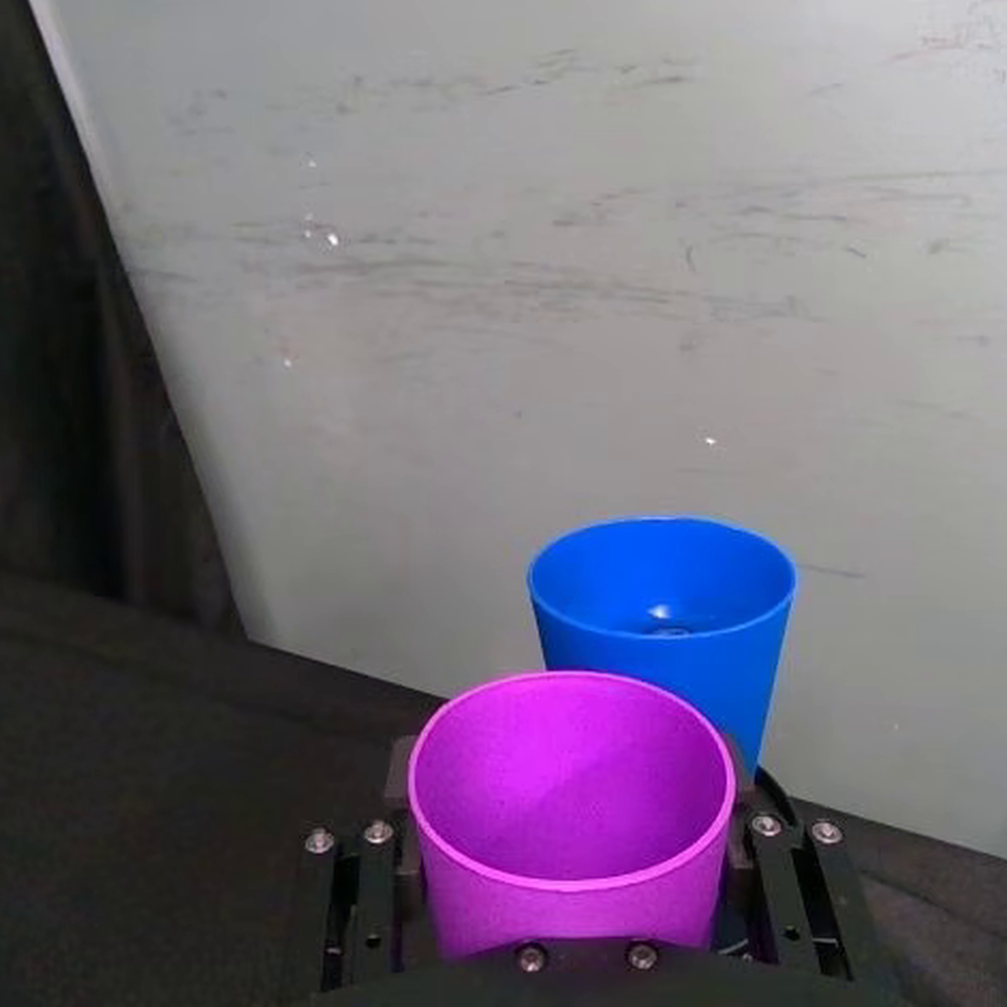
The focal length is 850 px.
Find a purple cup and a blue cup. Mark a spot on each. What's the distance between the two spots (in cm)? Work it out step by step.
Purple cup: at (569, 792), depth ≈ 16.2 cm
Blue cup: at (668, 601), depth ≈ 23.0 cm
Offset in the image plane ≈ 4.3 cm
Depth offset = 23.0 - 16.2 = 6.8 cm
Straight-line distance = sqrt(offset in the image plane^2 + depth offset^2) = sqrt(4.3^2 + 6.8^2) = 8.0 cm
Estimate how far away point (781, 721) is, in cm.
68.6
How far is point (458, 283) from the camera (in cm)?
65.6
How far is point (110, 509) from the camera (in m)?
0.869
